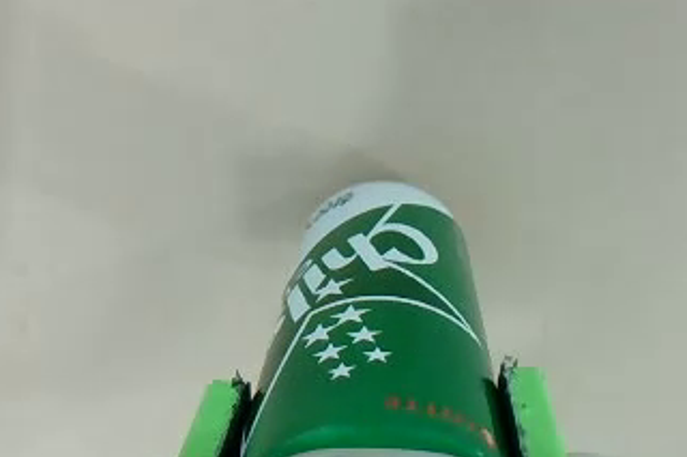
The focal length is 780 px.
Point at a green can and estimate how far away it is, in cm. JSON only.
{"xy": [383, 355], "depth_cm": 12.4}
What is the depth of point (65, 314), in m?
0.276
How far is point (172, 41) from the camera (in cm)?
23.2
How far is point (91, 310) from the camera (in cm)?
27.5
